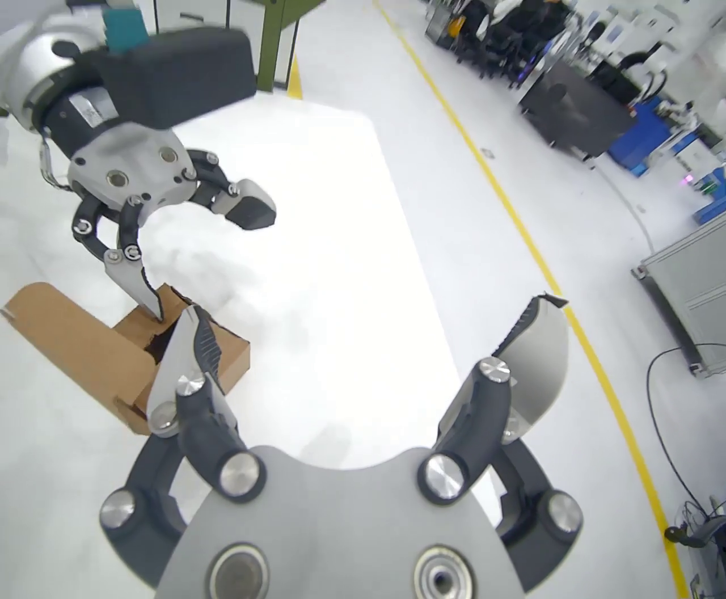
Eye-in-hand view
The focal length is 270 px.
The range from the camera to the spot at pixel (241, 232) is 356mm.
Between the spot at pixel (461, 136) and the spot at pixel (397, 279), the nearer to the camera turns out to be the spot at pixel (397, 279).
A straight line from the spot at pixel (261, 108) to the spot at pixel (431, 117) would be 2219mm long.
distance from the spot at pixel (241, 232) to the spot at pixel (191, 425) is roughly 321mm
